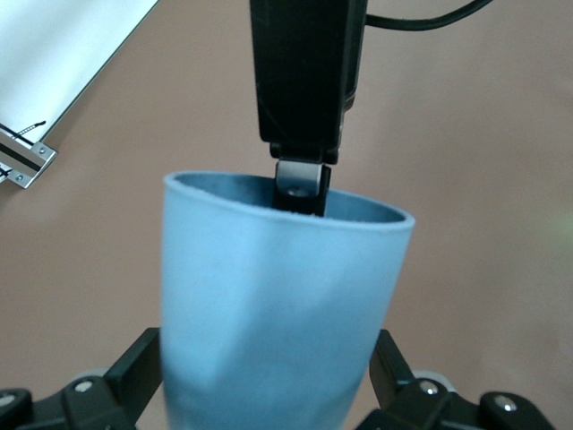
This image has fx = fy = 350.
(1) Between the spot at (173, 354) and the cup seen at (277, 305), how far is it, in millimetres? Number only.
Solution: 46
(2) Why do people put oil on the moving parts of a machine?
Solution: Oil reduces friction, so the parts move smoothly and wear out more slowly.
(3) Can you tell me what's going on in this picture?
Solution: A light blue cup is seen up close with a black mechanical part reaching over its rim and black gripper fingers on either side.
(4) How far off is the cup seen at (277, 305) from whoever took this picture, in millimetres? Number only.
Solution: 104
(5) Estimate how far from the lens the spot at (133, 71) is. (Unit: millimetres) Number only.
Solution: 652
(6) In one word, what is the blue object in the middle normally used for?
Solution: Drinking
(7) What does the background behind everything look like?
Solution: A plain, brownish-beige surface
